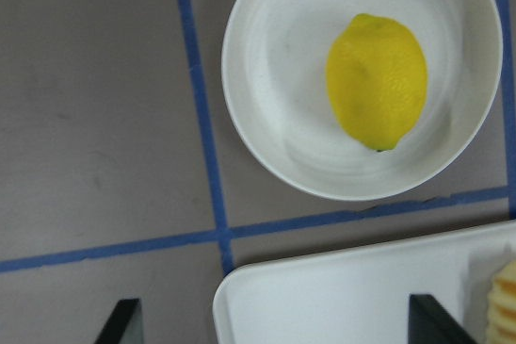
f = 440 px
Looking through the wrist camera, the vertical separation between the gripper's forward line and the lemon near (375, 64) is 99 mm up.
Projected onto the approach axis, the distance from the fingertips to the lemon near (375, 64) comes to 124 mm.
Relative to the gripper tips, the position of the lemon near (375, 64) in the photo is higher.
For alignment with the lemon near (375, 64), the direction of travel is right.
